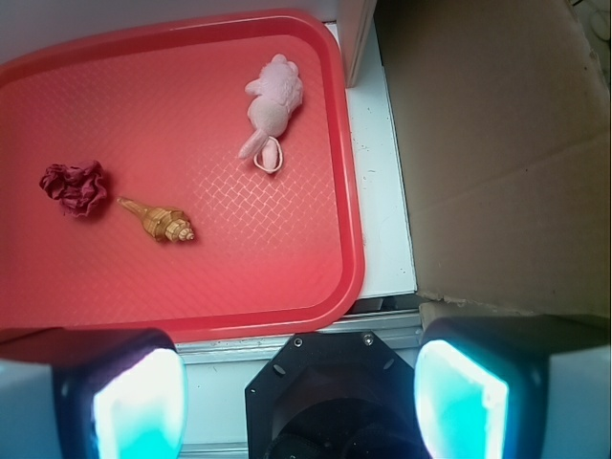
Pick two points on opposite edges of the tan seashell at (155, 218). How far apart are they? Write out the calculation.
True size ≈ 2.7 cm
Edges: (152, 236), (158, 207)
Apparent size = √((158 − 152)² + (236 − 207)²) = 30 px
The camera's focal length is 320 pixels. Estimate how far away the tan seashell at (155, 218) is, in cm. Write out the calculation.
Distance = focal length × true size ÷ apparent size = 320 × 2.7 ÷ 30 = 28.8 cm
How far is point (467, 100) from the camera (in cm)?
18.5
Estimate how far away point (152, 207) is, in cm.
29.0
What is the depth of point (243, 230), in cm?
30.0
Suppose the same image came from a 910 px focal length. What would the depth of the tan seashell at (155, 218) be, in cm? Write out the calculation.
Distance = focal length × true size ÷ apparent size = 910 × 2.7 ÷ 30 = 81.9 cm
